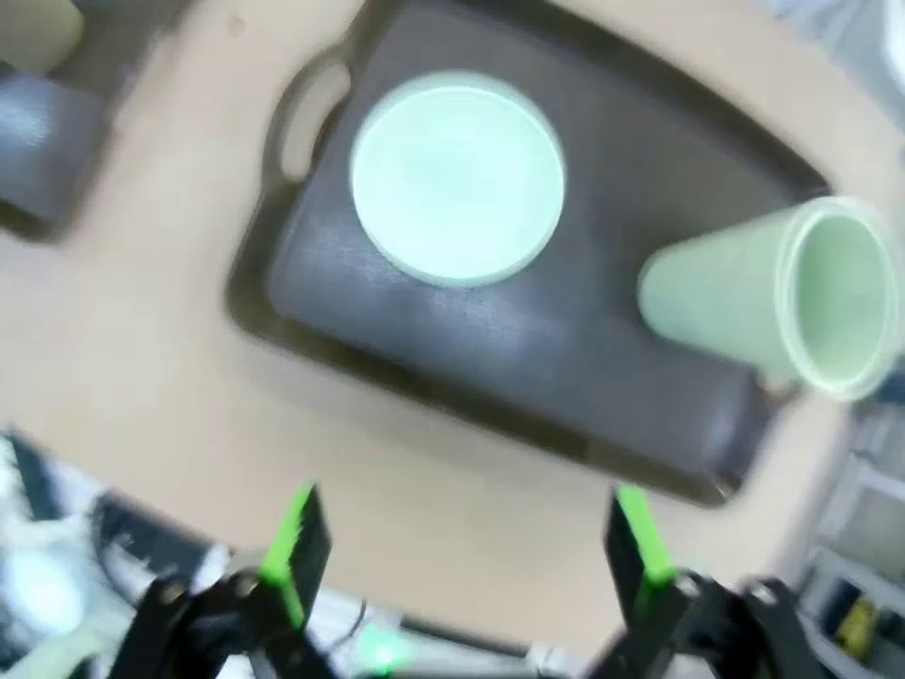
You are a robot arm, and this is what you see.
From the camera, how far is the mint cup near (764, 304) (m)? approx. 0.187 m
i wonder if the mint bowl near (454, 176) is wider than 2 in yes
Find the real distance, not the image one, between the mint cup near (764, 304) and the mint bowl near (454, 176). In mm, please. approx. 182 mm
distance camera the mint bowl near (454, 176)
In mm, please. approx. 286 mm
